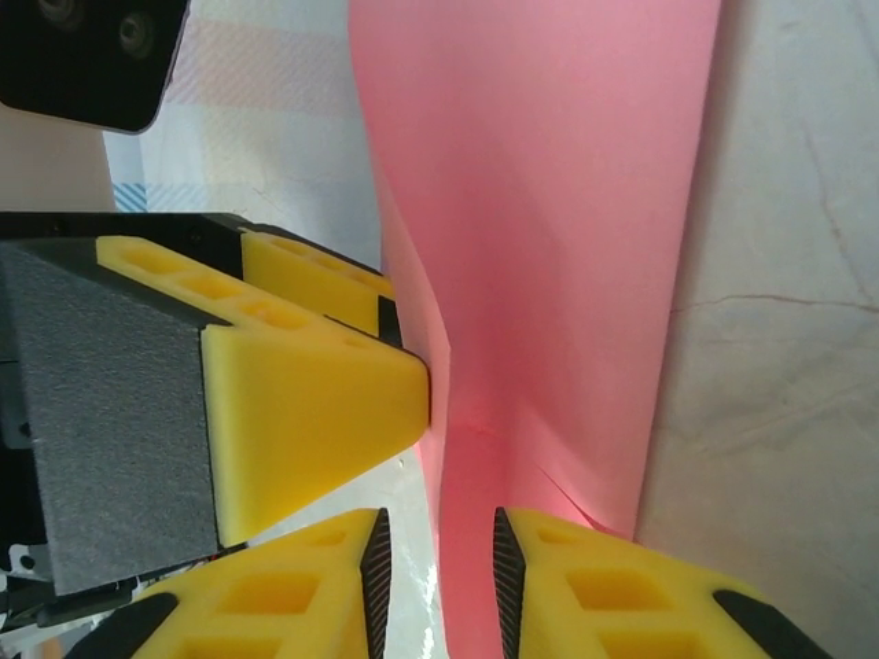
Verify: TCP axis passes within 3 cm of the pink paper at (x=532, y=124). Nope
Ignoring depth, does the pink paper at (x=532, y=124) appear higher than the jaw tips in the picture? Yep
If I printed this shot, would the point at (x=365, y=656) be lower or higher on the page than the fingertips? Lower
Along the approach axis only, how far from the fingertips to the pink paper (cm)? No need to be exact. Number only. 4
